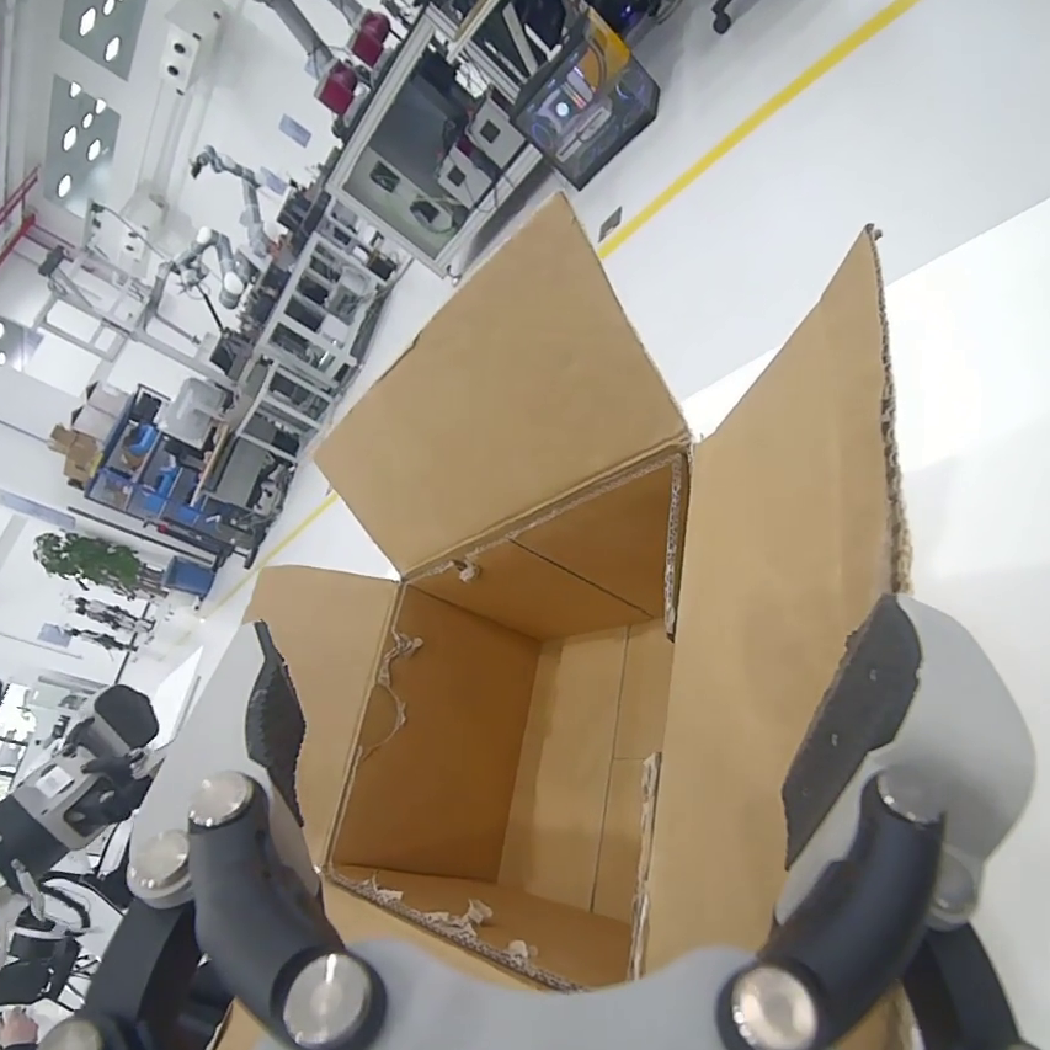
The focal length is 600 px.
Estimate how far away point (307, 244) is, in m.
4.135
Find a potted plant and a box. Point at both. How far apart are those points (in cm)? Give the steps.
Potted plant: at (86, 559), depth ≈ 503.2 cm
Box: at (557, 726), depth ≈ 51.8 cm
Offset across the image ≈ 422.5 cm
Depth offset = 503.2 - 51.8 = 451.4 cm
Total distance = sqrt(offset across the image^2 + depth offset^2) = sqrt(422.5^2 + 451.4^2) = 618.3 cm
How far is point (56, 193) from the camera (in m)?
5.106
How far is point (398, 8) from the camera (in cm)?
261.8
